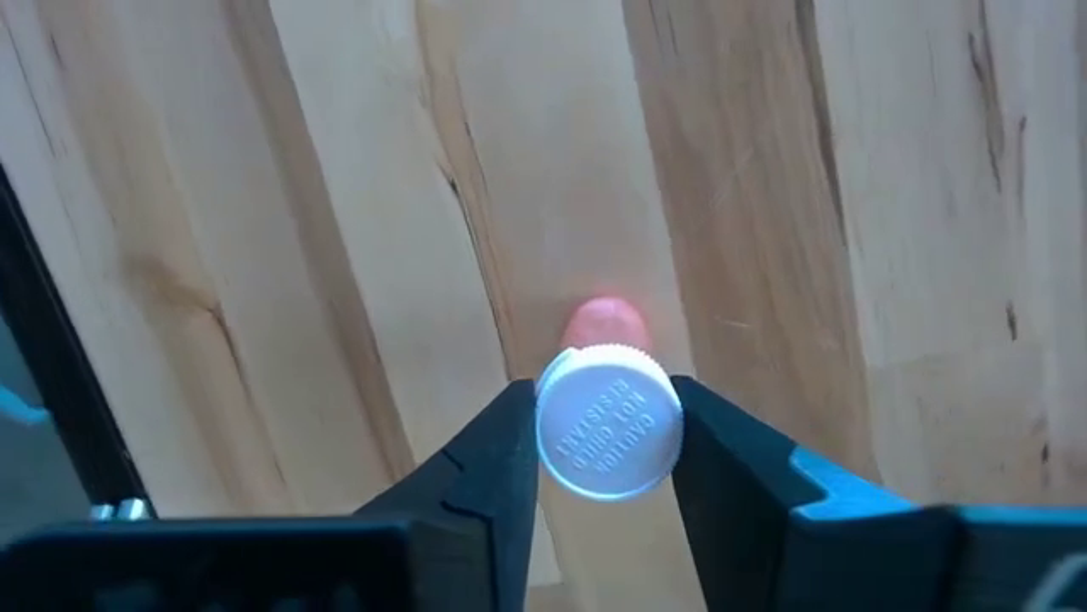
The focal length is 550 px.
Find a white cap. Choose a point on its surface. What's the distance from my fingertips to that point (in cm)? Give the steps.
Where the fingertips would meet: at (608, 401), depth ≈ 10.9 cm
White cap: at (608, 413), depth ≈ 9.2 cm
Ahead = object depth − fingertip depth = 9.2 − 10.9 = -1.7 cm
Right of the fingertips ≈ -0.2 cm
Down from the fingertips ≈ -0.1 cm
Total distance = √(ahead² + right² + down²) = √((-1.7)² + (-0.2)² + (-0.1)²) = 1.7 cm
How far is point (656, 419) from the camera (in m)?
0.092
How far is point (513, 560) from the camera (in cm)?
7.3
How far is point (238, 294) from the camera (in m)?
0.166
